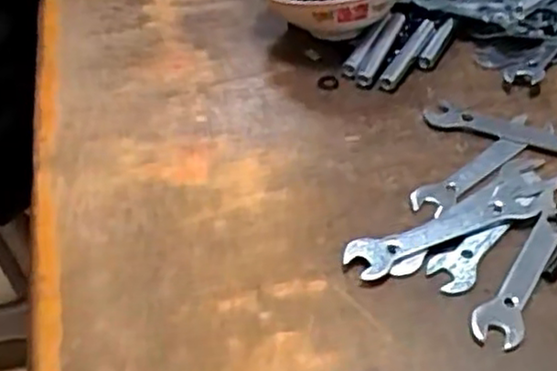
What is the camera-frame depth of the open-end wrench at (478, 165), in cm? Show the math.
Edge pixels: (410, 206), (526, 121)
Actual size across the line of sight ≈ 11.3 cm
Apparent size = √((526 − 410)² + (206 − 121)²) = 144 px
Focal length ≈ 710 px
Distance from the camera = focal length × actual size / apparent size = 710 × 11.3 / 144 = 55.7 cm
